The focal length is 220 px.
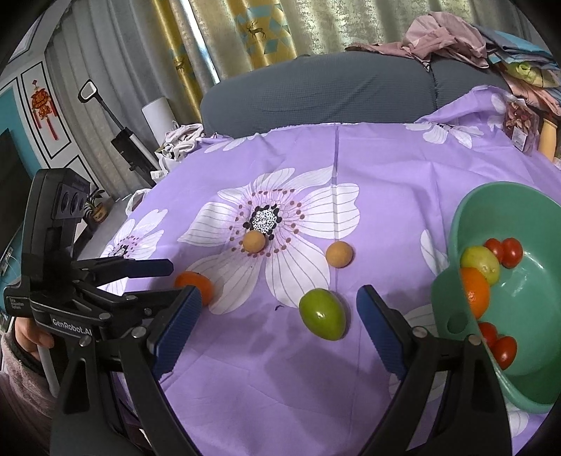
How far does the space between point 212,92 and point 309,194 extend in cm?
65.1

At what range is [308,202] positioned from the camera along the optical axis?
0.840ft

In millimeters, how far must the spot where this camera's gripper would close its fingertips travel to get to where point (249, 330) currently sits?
81

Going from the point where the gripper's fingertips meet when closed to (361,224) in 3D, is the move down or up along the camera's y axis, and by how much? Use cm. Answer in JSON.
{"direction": "up", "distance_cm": 4.2}

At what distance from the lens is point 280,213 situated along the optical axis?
26.8 centimetres

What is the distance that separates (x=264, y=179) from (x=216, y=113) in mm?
495

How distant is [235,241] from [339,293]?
15.0 cm

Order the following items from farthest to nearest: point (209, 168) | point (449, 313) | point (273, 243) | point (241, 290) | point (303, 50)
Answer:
point (303, 50)
point (209, 168)
point (273, 243)
point (241, 290)
point (449, 313)

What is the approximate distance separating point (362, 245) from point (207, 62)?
3.797 feet

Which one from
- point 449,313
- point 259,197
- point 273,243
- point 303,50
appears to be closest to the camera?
point 449,313

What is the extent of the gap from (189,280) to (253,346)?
9.3cm

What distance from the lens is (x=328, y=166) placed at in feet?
1.059

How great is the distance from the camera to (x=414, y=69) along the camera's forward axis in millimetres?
366

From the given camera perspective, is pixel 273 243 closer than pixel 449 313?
No

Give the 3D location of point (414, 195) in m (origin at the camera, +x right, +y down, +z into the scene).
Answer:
(0.150, -0.038, 0.208)

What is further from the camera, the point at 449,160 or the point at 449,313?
the point at 449,160

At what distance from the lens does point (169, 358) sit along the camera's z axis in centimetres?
6.7

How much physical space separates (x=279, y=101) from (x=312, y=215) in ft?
1.551

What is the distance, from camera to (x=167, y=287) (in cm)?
22.5

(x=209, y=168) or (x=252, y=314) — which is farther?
(x=209, y=168)

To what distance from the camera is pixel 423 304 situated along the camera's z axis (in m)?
0.126

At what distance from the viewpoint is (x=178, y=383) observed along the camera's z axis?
0.435 ft

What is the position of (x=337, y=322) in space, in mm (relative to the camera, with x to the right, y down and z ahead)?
(41, 69, 145)

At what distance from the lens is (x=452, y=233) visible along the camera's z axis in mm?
109

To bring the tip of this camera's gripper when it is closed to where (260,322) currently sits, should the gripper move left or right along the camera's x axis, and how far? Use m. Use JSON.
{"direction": "left", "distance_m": 0.021}

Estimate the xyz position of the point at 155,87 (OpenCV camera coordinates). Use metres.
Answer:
(-0.778, -0.875, 0.942)

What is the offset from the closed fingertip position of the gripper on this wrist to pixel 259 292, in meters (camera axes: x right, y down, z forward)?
(-0.024, 0.027, 0.083)
